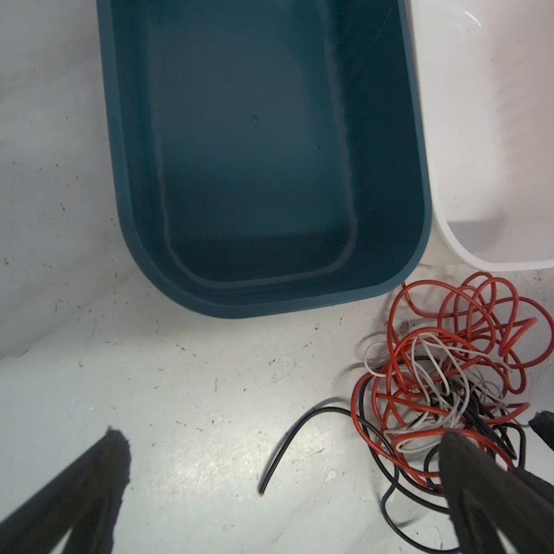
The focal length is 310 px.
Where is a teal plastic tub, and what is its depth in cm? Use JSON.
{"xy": [263, 97], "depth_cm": 21.9}
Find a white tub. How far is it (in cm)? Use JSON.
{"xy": [509, 145], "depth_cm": 28.8}
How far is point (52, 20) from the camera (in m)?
0.18
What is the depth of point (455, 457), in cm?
8.9
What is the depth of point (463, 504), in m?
0.09
